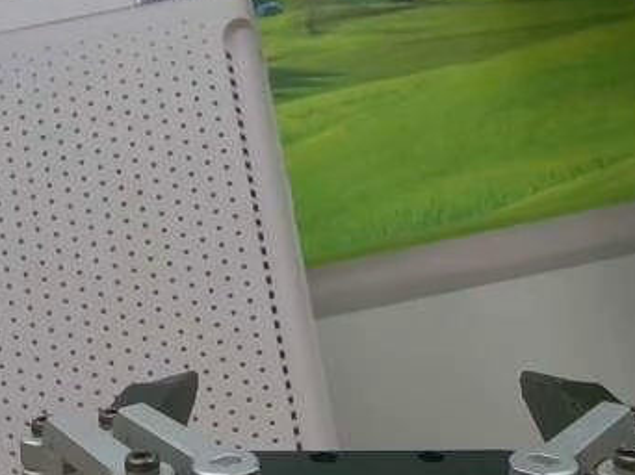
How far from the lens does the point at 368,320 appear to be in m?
1.189

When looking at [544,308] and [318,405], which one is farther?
[544,308]

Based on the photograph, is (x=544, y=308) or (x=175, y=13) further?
(x=544, y=308)

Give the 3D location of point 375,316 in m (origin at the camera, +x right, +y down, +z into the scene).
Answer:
(0.095, 0.127, 1.190)

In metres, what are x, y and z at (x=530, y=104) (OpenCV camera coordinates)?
(0.356, -0.223, 1.215)

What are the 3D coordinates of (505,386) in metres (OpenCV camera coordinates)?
(0.300, 0.238, 1.168)

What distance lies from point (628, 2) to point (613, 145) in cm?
25.1

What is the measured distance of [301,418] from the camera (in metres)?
0.671

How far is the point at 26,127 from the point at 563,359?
87.2cm

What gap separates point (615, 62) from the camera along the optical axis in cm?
121.5

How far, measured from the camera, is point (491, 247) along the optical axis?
3.912 feet

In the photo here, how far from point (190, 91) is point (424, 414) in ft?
2.280

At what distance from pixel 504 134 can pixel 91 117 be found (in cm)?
73.6

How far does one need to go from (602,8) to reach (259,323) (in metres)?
0.903

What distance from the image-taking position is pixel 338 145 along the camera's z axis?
1.222 metres

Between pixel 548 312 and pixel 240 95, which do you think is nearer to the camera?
pixel 240 95

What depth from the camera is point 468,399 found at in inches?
46.03

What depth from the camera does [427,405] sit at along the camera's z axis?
1.172 m

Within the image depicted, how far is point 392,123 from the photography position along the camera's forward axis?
122.2 cm

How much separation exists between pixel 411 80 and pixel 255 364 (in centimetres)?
70.9

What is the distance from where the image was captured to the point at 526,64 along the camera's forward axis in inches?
48.13
